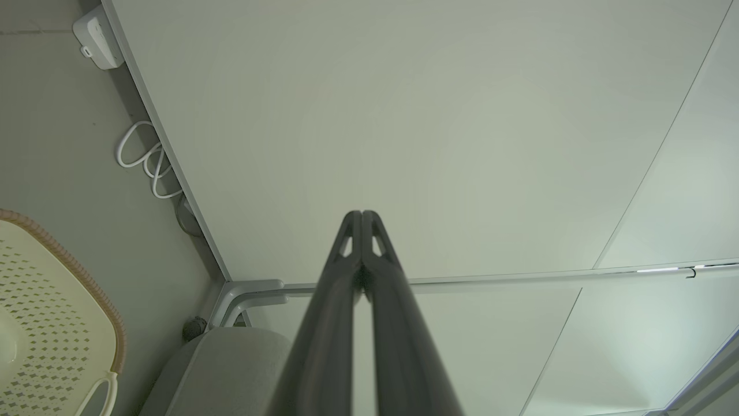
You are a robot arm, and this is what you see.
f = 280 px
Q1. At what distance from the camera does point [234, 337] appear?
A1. About 670 millimeters

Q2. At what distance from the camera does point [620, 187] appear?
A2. About 716 millimeters

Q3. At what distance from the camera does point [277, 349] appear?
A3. About 663 millimeters

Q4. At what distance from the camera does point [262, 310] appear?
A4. About 1001 millimeters

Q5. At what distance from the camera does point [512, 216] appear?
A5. About 768 millimeters

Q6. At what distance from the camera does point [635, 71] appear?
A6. About 563 millimeters

